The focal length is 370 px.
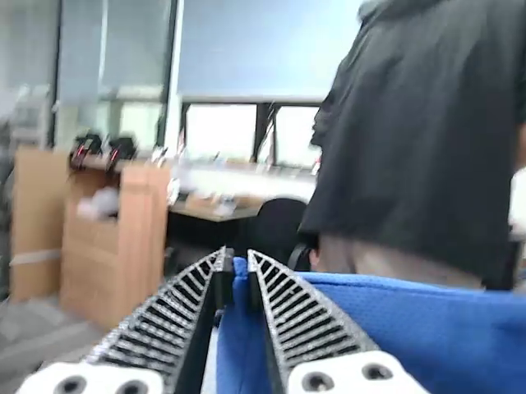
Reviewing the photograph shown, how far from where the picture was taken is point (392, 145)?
678mm

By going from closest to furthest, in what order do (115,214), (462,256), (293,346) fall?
(293,346) < (462,256) < (115,214)

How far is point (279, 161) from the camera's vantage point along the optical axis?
2.185 m

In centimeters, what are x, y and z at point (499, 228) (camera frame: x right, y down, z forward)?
(41.0, 5.8, 62.5)

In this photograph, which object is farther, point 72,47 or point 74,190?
point 72,47

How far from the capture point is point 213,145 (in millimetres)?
2484

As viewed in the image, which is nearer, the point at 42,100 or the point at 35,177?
the point at 35,177

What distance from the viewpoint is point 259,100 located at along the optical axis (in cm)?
225.3

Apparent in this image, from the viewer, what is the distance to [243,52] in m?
2.311

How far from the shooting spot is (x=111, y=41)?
2801mm

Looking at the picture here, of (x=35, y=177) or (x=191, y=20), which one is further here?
(x=191, y=20)

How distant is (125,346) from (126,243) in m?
1.731

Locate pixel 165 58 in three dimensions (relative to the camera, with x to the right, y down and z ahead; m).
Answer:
(-0.624, -0.948, 2.642)

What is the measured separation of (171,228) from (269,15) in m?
1.378

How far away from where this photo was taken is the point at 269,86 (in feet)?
7.273

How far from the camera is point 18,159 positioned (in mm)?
1926

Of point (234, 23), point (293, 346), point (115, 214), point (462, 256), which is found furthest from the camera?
point (234, 23)

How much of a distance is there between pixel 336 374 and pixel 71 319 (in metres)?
2.095

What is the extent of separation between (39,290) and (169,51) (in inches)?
67.92

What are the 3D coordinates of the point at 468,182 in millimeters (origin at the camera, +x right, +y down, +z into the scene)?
(357, -17, 623)

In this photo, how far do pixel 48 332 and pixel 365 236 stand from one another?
1.634 m

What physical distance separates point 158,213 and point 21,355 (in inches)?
31.35

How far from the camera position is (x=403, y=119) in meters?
0.668
